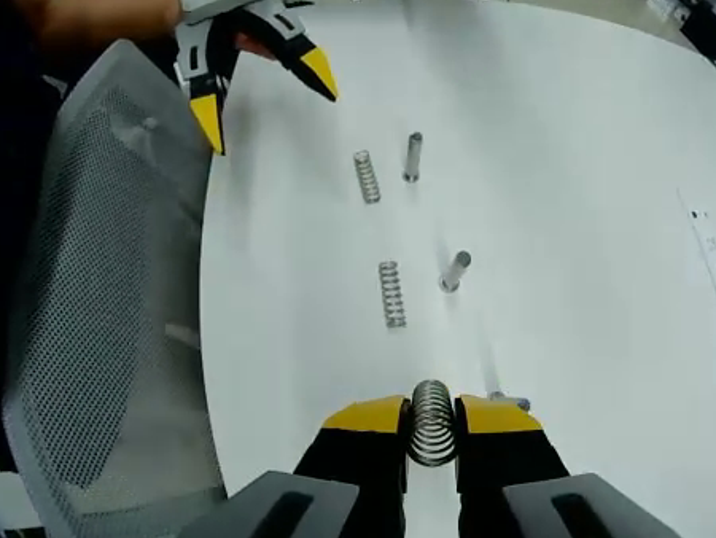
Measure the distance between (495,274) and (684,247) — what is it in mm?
269

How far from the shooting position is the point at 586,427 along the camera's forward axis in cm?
21.7

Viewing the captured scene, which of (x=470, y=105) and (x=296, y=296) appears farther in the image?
(x=470, y=105)

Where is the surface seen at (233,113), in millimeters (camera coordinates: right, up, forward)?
(-161, 185, 365)

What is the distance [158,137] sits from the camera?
0.299m

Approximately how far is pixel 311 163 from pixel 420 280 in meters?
0.161

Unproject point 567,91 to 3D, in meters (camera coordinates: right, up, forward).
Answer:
(0.277, 0.246, 0.350)

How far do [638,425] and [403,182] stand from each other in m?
0.331

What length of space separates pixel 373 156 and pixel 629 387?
0.337 metres

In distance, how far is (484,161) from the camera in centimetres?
31.3

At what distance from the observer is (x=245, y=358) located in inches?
10.46

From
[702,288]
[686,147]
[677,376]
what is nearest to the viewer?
[677,376]

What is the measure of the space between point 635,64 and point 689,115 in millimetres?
144

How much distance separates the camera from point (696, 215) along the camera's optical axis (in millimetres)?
273

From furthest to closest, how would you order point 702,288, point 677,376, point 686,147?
1. point 686,147
2. point 702,288
3. point 677,376

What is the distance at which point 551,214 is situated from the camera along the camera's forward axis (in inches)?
11.32

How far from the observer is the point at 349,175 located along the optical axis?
0.317 metres

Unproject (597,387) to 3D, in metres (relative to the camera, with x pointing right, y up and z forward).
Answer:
(0.203, -0.108, 0.227)

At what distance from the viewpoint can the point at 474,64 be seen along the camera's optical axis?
1.215 feet

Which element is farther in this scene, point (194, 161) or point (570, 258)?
point (194, 161)

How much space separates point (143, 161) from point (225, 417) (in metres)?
0.255

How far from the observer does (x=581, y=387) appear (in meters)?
0.229
